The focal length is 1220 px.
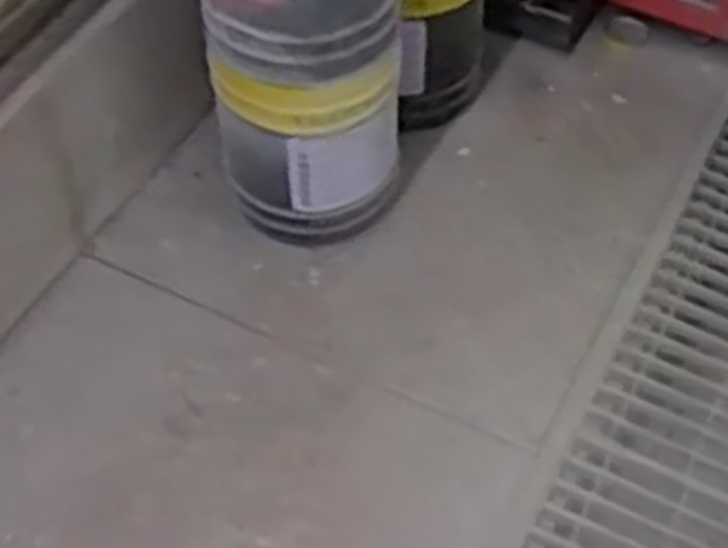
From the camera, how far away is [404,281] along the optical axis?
1812mm

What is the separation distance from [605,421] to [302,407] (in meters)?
0.42

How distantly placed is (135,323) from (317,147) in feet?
1.10

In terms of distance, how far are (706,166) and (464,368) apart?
1.925 ft

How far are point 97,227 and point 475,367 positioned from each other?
58.5 centimetres

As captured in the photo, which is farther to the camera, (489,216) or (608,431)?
(489,216)

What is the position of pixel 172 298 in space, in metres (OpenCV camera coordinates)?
(-0.256, 0.032, 1.699)

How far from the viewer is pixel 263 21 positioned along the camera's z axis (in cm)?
148.6

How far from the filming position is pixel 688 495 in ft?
5.33

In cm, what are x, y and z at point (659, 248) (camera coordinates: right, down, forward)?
(47.0, -4.1, 189.5)

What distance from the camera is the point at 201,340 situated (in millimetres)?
1661

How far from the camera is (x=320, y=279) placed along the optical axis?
1789mm

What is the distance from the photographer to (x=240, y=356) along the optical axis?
5.468ft

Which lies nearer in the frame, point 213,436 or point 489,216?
point 213,436

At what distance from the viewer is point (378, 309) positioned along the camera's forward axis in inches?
70.08

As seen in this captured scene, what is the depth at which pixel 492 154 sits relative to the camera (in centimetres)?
199.6

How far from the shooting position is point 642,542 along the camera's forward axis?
157.2 cm

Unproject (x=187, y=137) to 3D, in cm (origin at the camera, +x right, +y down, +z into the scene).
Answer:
(-26.0, -20.5, 185.8)

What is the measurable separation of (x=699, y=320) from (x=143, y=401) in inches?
32.49

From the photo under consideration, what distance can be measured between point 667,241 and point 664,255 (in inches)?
1.20
